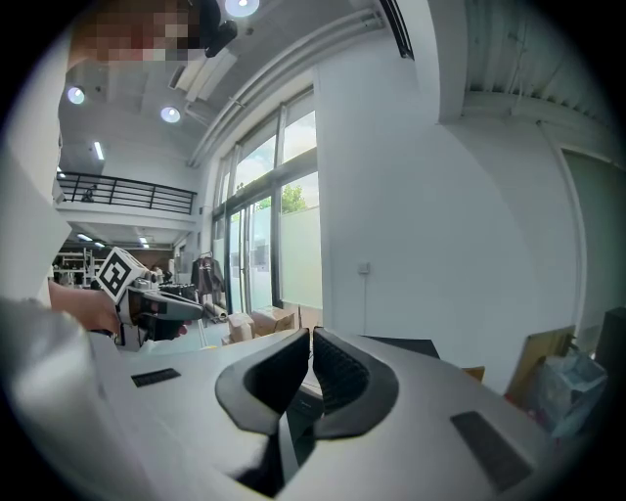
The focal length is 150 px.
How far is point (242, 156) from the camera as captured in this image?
10.104 feet

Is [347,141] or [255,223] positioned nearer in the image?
[347,141]

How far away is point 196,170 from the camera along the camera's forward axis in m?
3.987

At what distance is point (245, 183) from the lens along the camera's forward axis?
281.9cm

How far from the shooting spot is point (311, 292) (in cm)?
173.7

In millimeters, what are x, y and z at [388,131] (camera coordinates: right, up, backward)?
(644, 1053, -965)

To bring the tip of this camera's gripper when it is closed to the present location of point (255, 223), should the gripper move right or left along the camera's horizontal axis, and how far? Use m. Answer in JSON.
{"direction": "left", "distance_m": 1.003}

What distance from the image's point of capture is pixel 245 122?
2640mm

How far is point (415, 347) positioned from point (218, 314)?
342.5 centimetres

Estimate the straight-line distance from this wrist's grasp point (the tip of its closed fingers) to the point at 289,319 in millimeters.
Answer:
1658

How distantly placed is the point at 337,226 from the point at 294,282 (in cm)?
99.6

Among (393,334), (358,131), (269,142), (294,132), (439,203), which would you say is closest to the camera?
(439,203)

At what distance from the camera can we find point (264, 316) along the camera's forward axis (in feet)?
5.120

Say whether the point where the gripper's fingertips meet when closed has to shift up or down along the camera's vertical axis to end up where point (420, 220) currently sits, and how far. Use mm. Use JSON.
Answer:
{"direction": "up", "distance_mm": 291}

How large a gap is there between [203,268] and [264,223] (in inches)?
68.69

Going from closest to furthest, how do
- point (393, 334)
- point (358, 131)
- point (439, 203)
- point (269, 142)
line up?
point (439, 203) → point (393, 334) → point (358, 131) → point (269, 142)

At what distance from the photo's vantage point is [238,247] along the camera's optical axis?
9.026 feet

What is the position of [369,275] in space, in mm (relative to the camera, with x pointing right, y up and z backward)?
(429, -158, -1088)

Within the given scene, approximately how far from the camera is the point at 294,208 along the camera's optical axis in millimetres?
1966

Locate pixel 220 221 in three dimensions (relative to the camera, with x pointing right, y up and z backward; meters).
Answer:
(-2.395, 0.858, -3.408)

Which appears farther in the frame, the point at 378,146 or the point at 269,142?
the point at 269,142

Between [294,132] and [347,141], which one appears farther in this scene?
[294,132]

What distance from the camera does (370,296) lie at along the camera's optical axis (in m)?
1.077

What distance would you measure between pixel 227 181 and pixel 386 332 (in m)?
4.543

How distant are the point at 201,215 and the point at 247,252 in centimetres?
242.1

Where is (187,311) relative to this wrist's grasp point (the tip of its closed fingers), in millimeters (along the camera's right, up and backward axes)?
(-203, -42, -86)

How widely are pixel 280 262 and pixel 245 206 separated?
1483 mm
